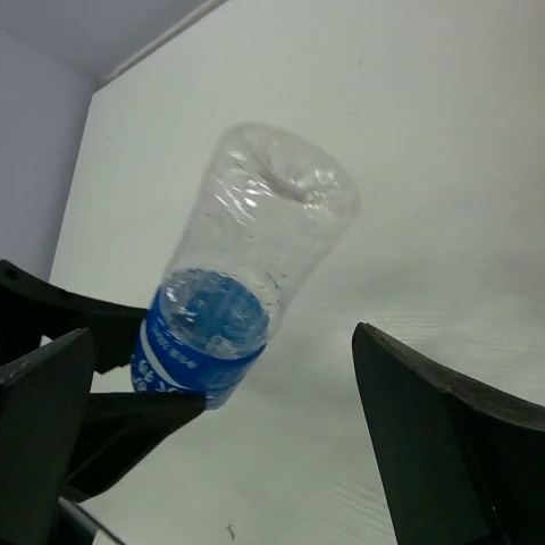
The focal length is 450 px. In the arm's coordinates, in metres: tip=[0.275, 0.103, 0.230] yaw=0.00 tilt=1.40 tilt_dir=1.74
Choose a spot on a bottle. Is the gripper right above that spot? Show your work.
Bottle: pixel (243, 283)
Going straight down, the gripper lands at: (465, 406)
Gap right in the picture: about -0.033 m
Gap up in the picture: about 0.044 m
Picture right, in the arm's axes = (cos(yaw), sin(yaw)) = (cos(0.00), sin(0.00)) = (1.000, 0.000)
Picture up, in the arm's axes = (-sin(yaw), cos(yaw)) = (0.000, 1.000)
Move = gap right * picture right + gap up * picture up = -0.033 * (1.000, 0.000) + 0.044 * (0.000, 1.000) = (-0.033, 0.044) m
New position = tip + move = (0.275, 0.103) + (-0.033, 0.044) = (0.242, 0.147) m
Length of the move = sqrt((-0.033)^2 + 0.044^2) = 0.055 m
Lined up (within 0.02 m)? 0.055 >= 0.02, so no
